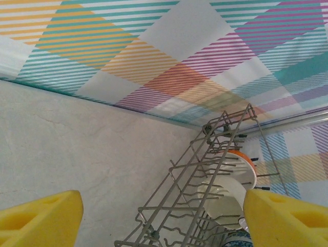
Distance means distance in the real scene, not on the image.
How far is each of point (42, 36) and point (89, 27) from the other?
0.181 feet

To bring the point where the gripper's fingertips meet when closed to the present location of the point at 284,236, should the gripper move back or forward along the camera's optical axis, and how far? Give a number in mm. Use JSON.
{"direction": "back", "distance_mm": 28}

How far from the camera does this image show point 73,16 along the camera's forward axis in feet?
0.678

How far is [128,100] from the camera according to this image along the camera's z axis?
16.45 inches

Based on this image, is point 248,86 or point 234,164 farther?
point 234,164

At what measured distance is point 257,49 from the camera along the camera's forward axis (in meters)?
0.302

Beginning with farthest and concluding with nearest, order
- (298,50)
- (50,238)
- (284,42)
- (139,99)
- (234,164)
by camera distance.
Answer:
(234,164) → (139,99) → (298,50) → (284,42) → (50,238)

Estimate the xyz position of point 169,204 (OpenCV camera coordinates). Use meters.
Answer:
(0.019, 0.178, 0.444)

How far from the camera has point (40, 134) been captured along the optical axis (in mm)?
289

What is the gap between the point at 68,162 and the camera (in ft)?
1.014

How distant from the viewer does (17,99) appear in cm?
28.0

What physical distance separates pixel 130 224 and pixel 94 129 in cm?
18.2

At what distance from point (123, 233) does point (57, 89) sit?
0.268m

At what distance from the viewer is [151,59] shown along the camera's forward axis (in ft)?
0.969

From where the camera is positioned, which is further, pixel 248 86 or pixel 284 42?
pixel 248 86

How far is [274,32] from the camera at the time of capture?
0.885 feet

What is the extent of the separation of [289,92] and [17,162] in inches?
22.28

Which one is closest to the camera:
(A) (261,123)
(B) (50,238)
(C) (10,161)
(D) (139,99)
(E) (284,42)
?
(B) (50,238)

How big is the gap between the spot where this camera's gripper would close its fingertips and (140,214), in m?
0.315

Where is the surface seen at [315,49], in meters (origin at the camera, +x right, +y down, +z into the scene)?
(0.248, -0.120, 0.319)

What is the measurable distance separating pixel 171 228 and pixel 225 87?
319mm

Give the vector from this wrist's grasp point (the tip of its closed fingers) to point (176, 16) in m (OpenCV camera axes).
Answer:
(0.017, -0.156, 0.132)

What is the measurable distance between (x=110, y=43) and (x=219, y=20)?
5.34 inches

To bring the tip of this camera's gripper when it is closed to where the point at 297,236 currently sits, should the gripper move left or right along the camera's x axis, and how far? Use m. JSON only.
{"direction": "right", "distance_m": 0.039}

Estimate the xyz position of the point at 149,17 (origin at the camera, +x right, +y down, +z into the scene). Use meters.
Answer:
(-0.013, -0.118, 0.221)

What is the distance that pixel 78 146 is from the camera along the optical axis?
32.6 cm

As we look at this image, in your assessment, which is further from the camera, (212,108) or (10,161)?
(212,108)
